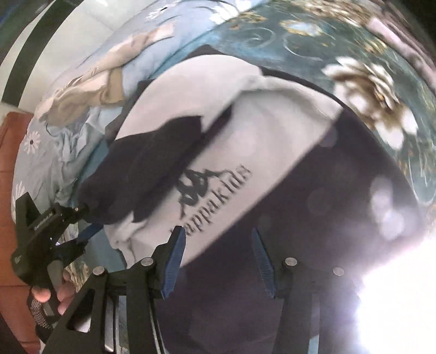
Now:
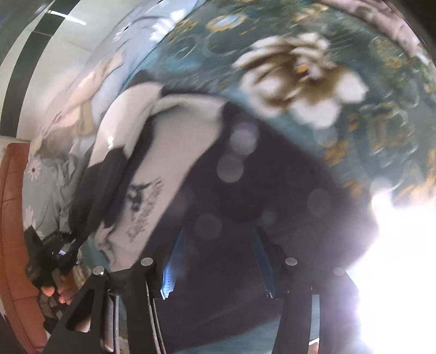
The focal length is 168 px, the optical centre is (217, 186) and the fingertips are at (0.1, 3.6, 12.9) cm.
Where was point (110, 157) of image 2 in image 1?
[171, 127]
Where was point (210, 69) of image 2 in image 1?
[297, 67]
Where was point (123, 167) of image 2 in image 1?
[190, 144]
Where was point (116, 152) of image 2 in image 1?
[186, 122]
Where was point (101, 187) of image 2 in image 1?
[147, 164]
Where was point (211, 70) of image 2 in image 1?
[298, 69]
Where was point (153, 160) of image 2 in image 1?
[230, 144]
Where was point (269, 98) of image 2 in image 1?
[361, 112]
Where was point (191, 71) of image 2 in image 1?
[273, 62]
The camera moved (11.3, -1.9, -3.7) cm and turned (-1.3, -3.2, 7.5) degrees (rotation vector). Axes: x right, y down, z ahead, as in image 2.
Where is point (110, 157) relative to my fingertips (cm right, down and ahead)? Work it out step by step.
Match in image 1: (171, 127)
Lens distortion: too large to triangulate
Depth by eye ≈ 23.4 cm
Right of the camera ≈ -17.7 cm
Down from the camera ≈ -4.8 cm
From the fingertips = (right, down, depth) - fingertips = (-17.7, -4.8, 23.4) - (0.1, 3.6, 12.9) = (-17.8, -8.4, 10.5) cm
Between the fingers? no
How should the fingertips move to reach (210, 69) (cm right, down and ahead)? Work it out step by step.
Match in image 1: (297, 67)
Lens distortion: too large to triangulate
Depth by eye ≈ 19.8 cm
Right of the camera ≈ -0.9 cm
Down from the camera ≈ -16.8 cm
From the fingertips = (right, down, depth) - fingertips = (-0.9, -16.8, 19.8) - (0.1, 3.6, 12.9) = (-1.0, -20.4, 6.9) cm
Between the fingers? no
